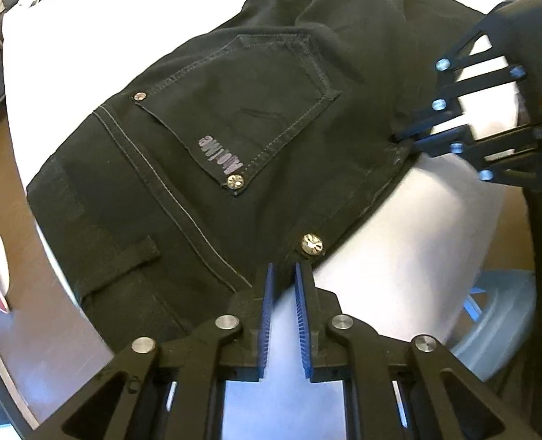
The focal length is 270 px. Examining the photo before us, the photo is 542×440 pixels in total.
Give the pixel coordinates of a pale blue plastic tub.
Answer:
(498, 312)

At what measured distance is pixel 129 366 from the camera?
2.45 inches

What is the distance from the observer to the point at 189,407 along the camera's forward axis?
5.0 cm

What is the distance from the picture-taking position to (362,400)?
50mm

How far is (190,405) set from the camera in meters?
0.051

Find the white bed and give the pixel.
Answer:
(401, 268)

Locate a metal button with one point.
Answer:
(313,244)

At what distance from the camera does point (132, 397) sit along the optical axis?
0.170ft

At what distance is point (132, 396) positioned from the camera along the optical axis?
0.171 ft
